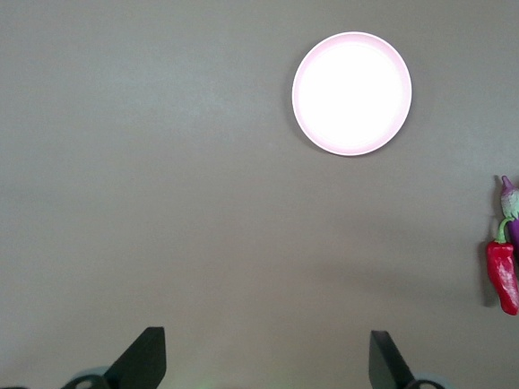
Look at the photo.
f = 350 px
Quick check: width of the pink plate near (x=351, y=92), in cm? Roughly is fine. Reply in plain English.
Side to side, the width of the pink plate near (x=351, y=92) is about 20 cm.
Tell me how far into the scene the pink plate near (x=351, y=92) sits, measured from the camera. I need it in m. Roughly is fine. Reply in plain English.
The pink plate near (x=351, y=92) sits 0.59 m from the camera.
